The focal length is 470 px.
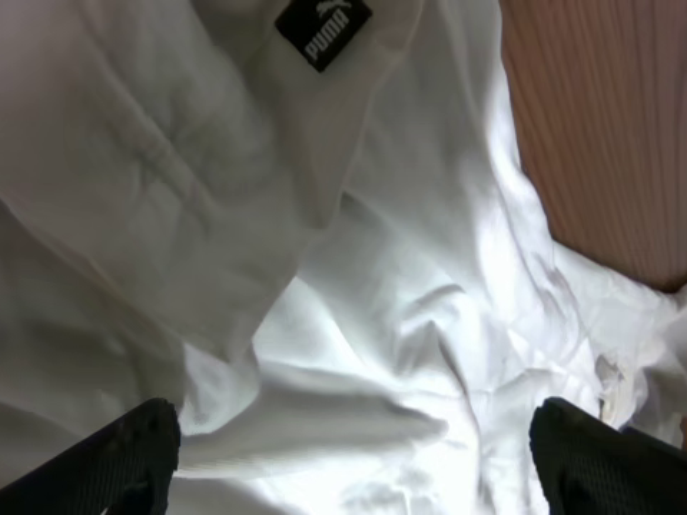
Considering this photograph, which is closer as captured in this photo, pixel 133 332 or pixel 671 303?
pixel 133 332

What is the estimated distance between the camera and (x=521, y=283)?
18.0 cm

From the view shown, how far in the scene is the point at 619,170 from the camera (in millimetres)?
219

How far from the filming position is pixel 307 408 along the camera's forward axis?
143 millimetres

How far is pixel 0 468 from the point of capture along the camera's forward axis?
0.101 meters

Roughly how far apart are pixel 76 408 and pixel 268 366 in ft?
0.154

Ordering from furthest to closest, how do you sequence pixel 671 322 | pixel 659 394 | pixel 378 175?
pixel 659 394 > pixel 671 322 > pixel 378 175

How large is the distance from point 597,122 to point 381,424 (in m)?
0.155

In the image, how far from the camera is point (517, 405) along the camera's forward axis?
228mm

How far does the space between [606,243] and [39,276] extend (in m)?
0.242

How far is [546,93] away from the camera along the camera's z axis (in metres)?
0.169

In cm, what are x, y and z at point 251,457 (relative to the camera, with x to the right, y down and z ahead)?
(-2.7, 5.9, 13.6)

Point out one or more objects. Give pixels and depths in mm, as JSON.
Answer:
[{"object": "cloth", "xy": [465, 189], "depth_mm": 151}, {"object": "black PUMA label", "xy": [322, 30], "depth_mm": 92}]

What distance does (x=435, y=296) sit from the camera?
0.163m

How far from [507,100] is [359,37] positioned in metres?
0.081

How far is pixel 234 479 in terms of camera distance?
13.7cm

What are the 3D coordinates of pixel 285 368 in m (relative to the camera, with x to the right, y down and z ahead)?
(-0.017, 0.032, 0.134)
